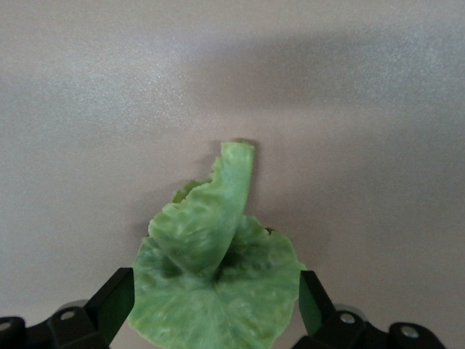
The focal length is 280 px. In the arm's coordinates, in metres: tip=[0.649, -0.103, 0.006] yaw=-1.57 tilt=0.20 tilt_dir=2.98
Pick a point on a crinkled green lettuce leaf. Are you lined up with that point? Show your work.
Crinkled green lettuce leaf: pixel (216, 278)
Where the gripper would land: (217, 284)
Error right in the image ≈ 0.000 m
Error up in the image ≈ 0.008 m
Image right, in the arm's axes = (cos(yaw), sin(yaw)) = (cos(-1.57), sin(-1.57)) = (0.001, -1.000)
Image up, in the arm's axes = (-sin(yaw), cos(yaw)) = (1.000, 0.001)
Move = error right × image right + error up × image up = 0.000 × (0.001, -1.000) + 0.008 × (1.000, 0.001) = (0.008, 0.000) m
Goal = tip + move = (0.649, -0.103) + (0.008, 0.000) = (0.657, -0.103) m
Distance to move = √(0.008² + 0.000²) = 0.008 m
Lined up (within 0.02 m)? 0.008 < 0.02, so yes
